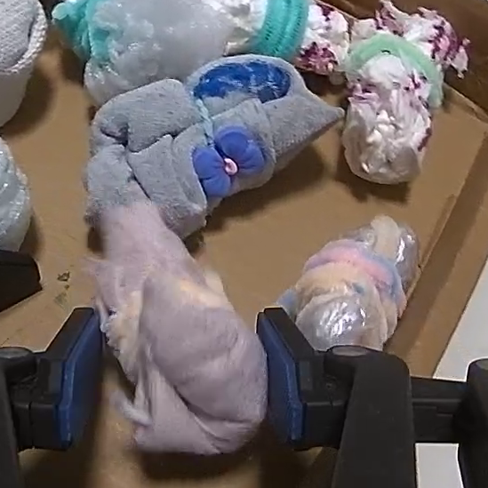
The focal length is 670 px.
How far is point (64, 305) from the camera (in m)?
0.17
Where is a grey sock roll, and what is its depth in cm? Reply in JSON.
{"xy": [181, 144], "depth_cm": 15.9}
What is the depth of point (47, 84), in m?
0.21
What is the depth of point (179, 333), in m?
0.12
